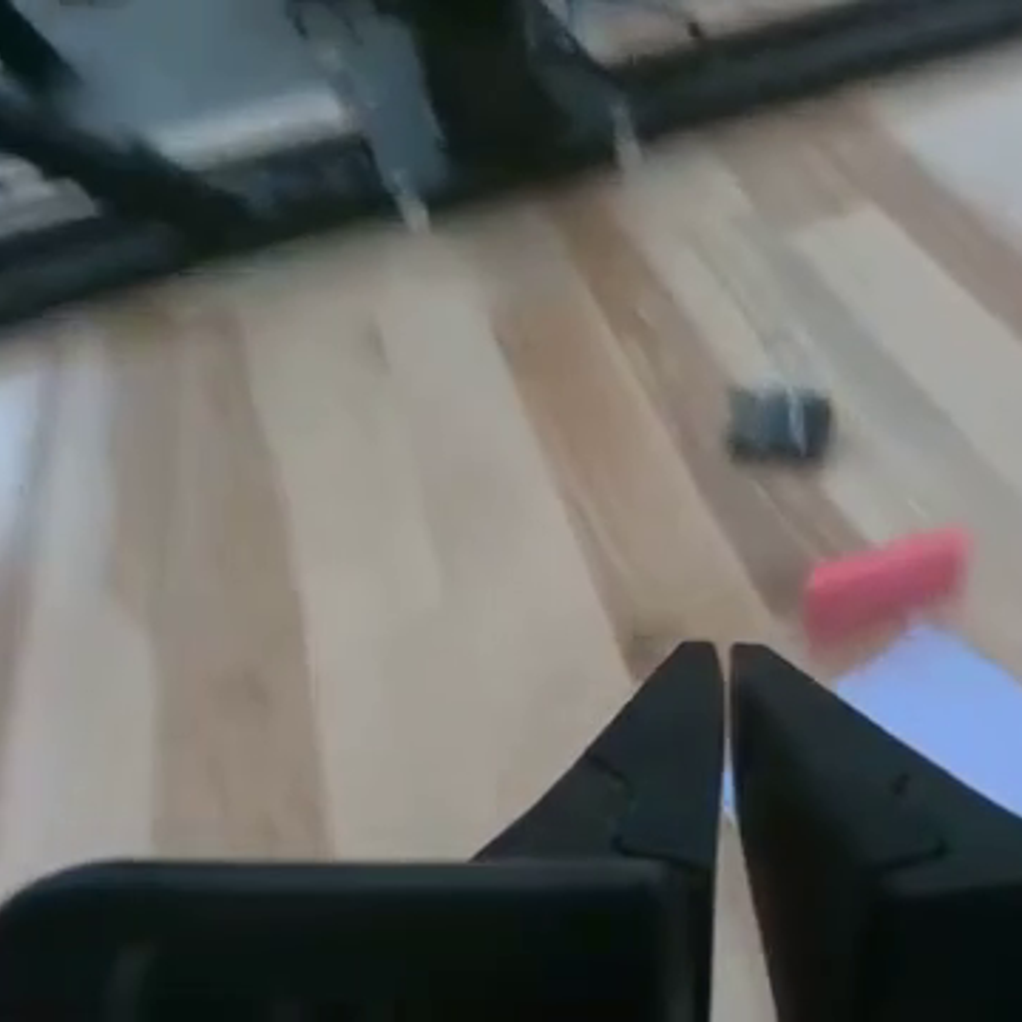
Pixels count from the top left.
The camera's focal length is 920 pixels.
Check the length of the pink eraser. 1.9 in.
